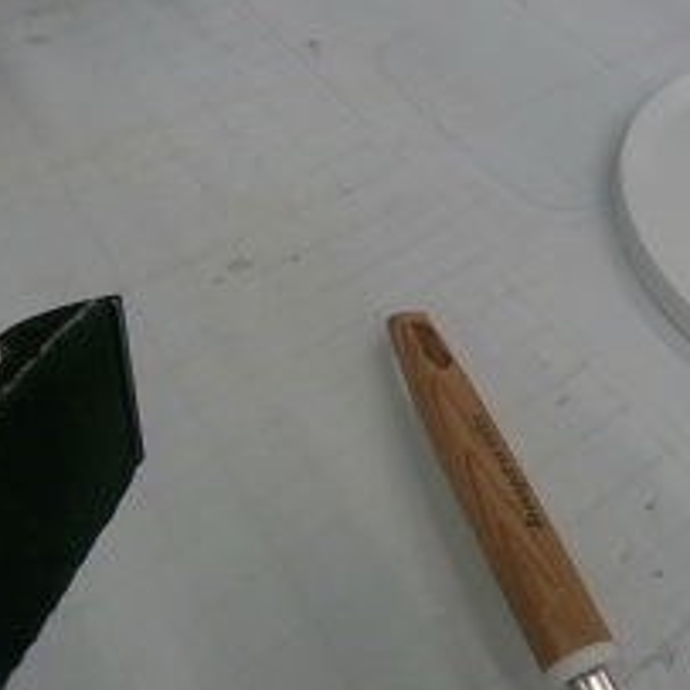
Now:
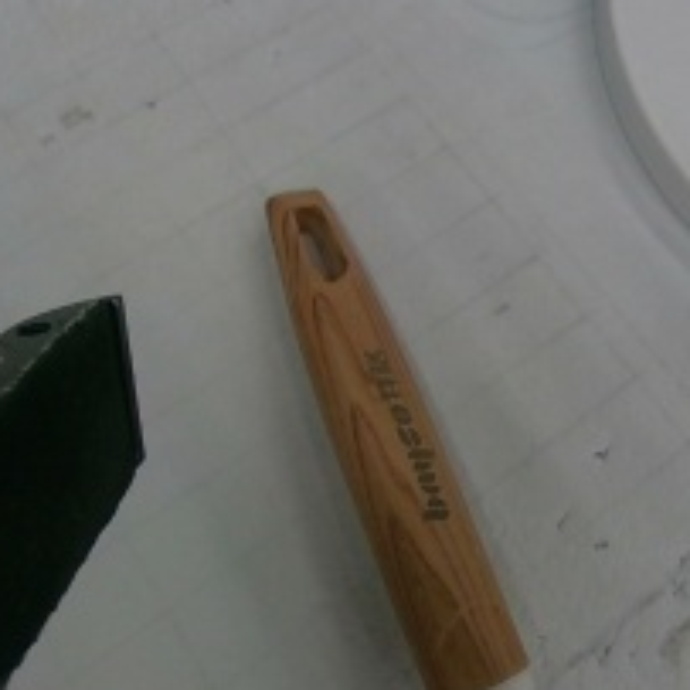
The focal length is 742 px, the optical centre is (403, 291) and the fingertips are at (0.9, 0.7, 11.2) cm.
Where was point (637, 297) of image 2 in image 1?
[664, 394]
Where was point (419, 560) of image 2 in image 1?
[525, 554]
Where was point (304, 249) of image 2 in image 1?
[420, 348]
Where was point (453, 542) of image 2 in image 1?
[549, 543]
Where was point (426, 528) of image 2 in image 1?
[528, 532]
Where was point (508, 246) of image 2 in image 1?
[564, 357]
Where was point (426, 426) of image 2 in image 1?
[518, 469]
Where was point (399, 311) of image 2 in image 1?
[487, 399]
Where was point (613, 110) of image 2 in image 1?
[632, 267]
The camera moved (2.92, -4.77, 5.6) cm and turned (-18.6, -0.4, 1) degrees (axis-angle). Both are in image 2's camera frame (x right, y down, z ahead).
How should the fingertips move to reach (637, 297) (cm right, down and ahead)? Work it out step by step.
In image 1: (664, 394)
Lens distortion: small
Corrected for the turn = (664, 394) rotated by (18.6, 0.4, -1) degrees = (672, 146)
Parallax in y = 146 - 297 = -151 px
Pixels from centre = 146 - 291 = -145 px
Depth = (focal length · move down - pixels from centre · move ahead) / parallax = (742 · (-4.77) - (-145) · 5.6) / (-151) = (-3539.34 - (-812)) / (-151) = -2727.34 / (-151) = 18.1 cm
Right of the camera = (x - centre x) · depth / focal length = (637 - 403) · 18.1 / 742 = 5.7 cm
Down from the camera = (y - centre y) · depth / focal length = (297 - 291) · 18.1 / 742 = 0.1 cm
Offset = (right, down, depth) - fingertips = (5.7, 0.1, 18.1) - (0.9, 0.7, 11.2) = (4.8, -0.6, 6.9) cm
Between the fingers? no
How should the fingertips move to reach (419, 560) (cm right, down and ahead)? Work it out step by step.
In image 1: (525, 554)
Lens distortion: small
Corrected for the turn = (525, 554) rotated by (18.6, 0.4, -1) degrees = (526, 301)
Parallax in y = 301 - 560 = -259 px
Pixels from centre = 301 - 291 = 10 px
Depth = (focal length · move down - pixels from centre · move ahead) / parallax = (742 · (-4.77) - 10 · 5.6) / (-259) = (-3539.34 - 56) / (-259) = -3595.34 / (-259) = 13.9 cm
Right of the camera = (x - centre x) · depth / focal length = (419 - 403) · 13.9 / 742 = 0.3 cm
Down from the camera = (y - centre y) · depth / focal length = (560 - 291) · 13.9 / 742 = 5.0 cm
Offset = (right, down, depth) - fingertips = (0.3, 5.0, 13.9) - (0.9, 0.7, 11.2) = (-0.6, 4.3, 2.7) cm
Between the fingers? no
